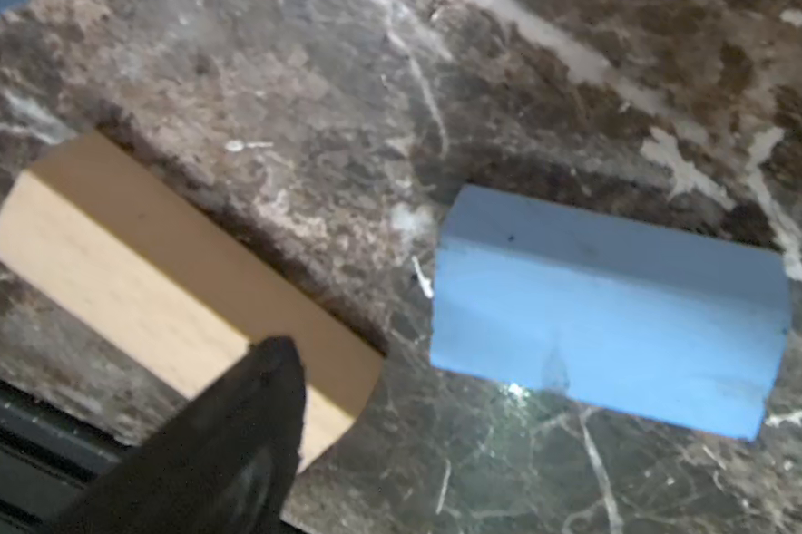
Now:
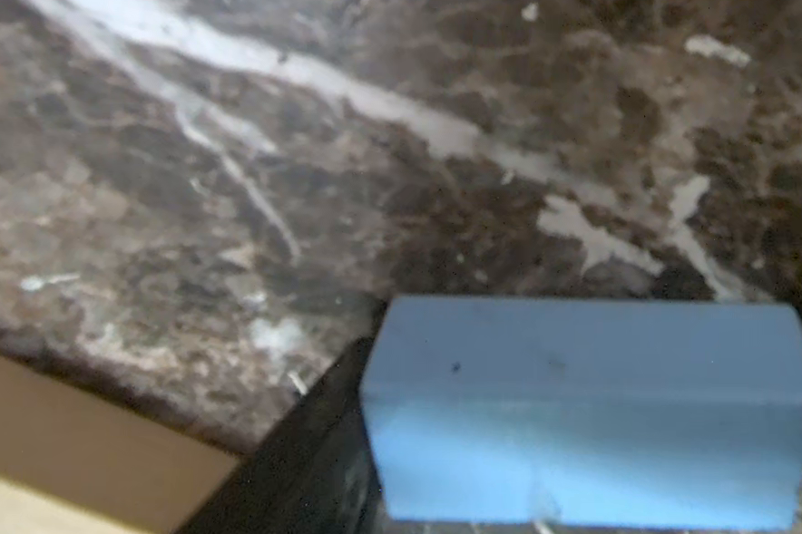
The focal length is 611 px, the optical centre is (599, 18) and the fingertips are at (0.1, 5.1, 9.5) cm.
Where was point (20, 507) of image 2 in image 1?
[197, 322]
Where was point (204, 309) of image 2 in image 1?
[361, 188]
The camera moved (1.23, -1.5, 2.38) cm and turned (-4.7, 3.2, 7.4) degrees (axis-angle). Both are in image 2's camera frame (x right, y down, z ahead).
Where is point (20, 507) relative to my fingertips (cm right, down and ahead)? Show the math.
In image 1: (197, 322)
Lens distortion: small
Corrected for the turn = (197, 322) rotated by (4.7, -3.2, -7.4) degrees = (204, 322)
Parallax in y = 322 - 507 = -185 px
Pixels from centre = 322 - 18 = 304 px
Depth = (focal length * move down - pixels from centre * move ahead) / parallax = (611 * (-1.5) - 304 * 2.38) / (-185) = (-916.5 - 723.52) / (-185) = -1640.02 / (-185) = 8.9 cm
Right of the camera ~ -8.4 cm
Down from the camera ~ 6.6 cm
From the fingertips = (right, down, depth) - fingertips = (-8.4, 6.6, 8.9) - (0.1, 5.1, 9.5) = (-8.5, 1.5, -0.6) cm
Between the fingers? no
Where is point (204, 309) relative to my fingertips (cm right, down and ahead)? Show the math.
In image 1: (361, 188)
Lens distortion: small
Corrected for the turn = (361, 188) rotated by (4.7, -3.2, -7.4) degrees = (347, 170)
Parallax in x = 347 - 204 = 143 px
Pixels from centre = 347 - 599 = -252 px
Depth = (focal length * move right - pixels from centre * move ahead) / parallax = (611 * 1.23 - (-252) * 2.38) / 143 = (751.53 - (-599.76)) / 143 = 1351.29 / 143 = 9.4 cm
Right of the camera ~ -6.1 cm
Down from the camera ~ 4.2 cm
From the fingertips = (right, down, depth) - fingertips = (-6.1, 4.2, 9.4) - (0.1, 5.1, 9.5) = (-6.2, -0.9, -0.1) cm
Between the fingers? no
